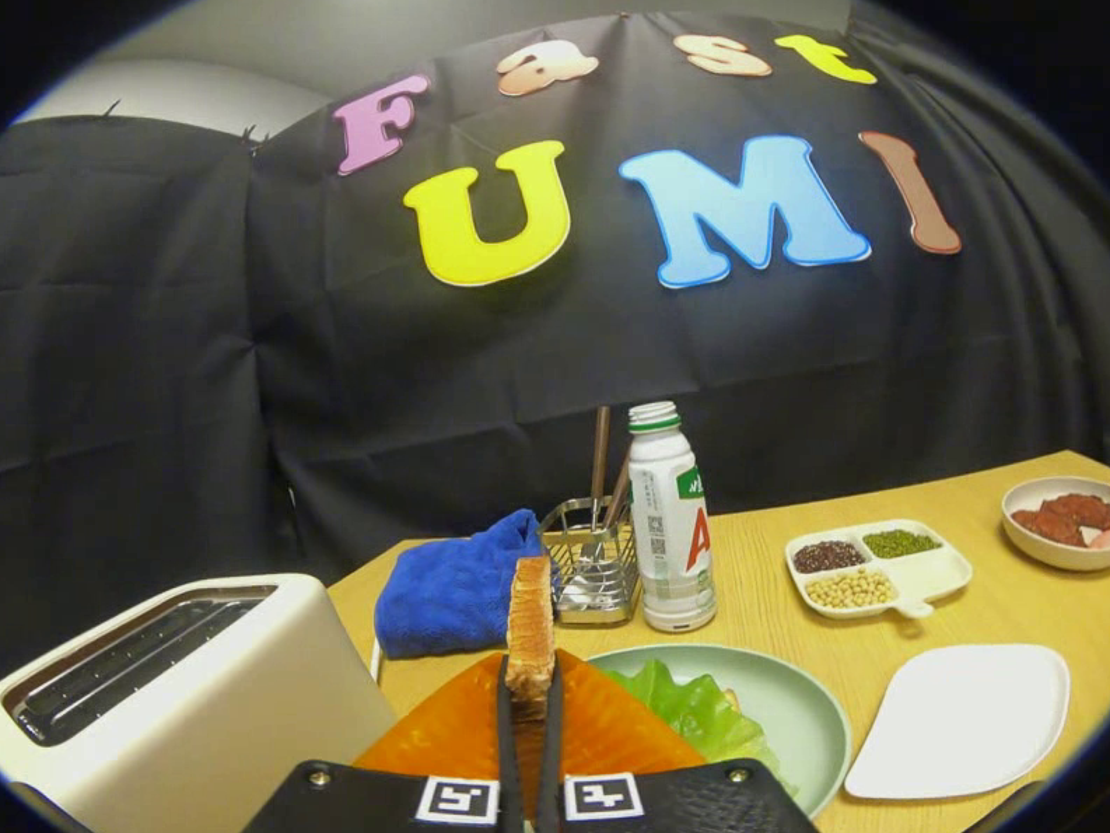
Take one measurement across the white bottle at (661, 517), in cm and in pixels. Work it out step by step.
Physical size: about 5.6 cm
Edges: (633, 521), (705, 512)
Size in the image = sqrt((705 - 633)^2 + (521 - 512)^2) = 73 px
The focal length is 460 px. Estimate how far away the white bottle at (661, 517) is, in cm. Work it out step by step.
Depth = focal length * physical size / size in the image = 460 * 5.6 / 73 = 35.3 cm
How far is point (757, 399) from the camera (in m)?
0.626
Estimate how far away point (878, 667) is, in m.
0.216
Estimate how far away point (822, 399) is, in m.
0.592
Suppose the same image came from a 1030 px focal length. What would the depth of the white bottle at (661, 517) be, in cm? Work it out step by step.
Depth = focal length * physical size / size in the image = 1030 * 5.6 / 73 = 79.0 cm
